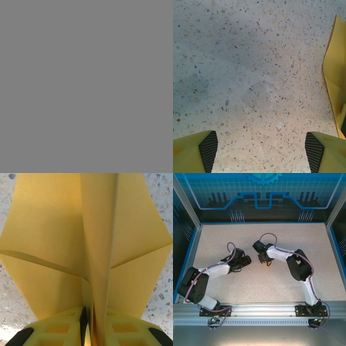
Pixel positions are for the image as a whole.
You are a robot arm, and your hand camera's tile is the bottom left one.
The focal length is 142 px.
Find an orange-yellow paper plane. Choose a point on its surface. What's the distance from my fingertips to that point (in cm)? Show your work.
Where the fingertips would meet: at (90, 313), depth ≈ 9.3 cm
Orange-yellow paper plane: at (62, 233), depth ≈ 8.5 cm
Ahead = object depth − fingertip depth = 8.5 − 9.3 = -0.8 cm
Right of the fingertips ≈ -1.7 cm
Down from the fingertips ≈ -5.1 cm
Distance = √(ahead² + right² + down²) = √((-0.8)² + (-1.7)² + (-5.1)²) = 5.4 cm
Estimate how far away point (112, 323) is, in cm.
6.7
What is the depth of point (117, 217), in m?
0.087
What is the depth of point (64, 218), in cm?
8.4
